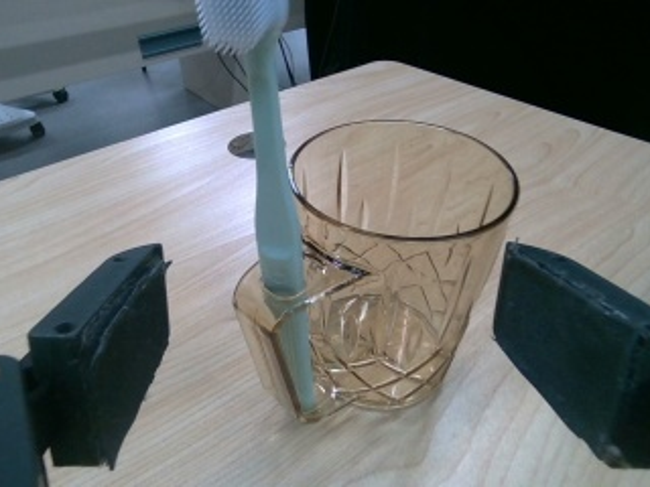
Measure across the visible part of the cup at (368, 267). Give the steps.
True size ≈ 12.7 cm
Edge pixels: (303, 419), (430, 125)
Apparent size = √((430 − 303)² + (419 − 125)²) = 320 px
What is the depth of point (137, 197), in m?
0.324
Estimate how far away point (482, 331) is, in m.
0.220
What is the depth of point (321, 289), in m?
0.133
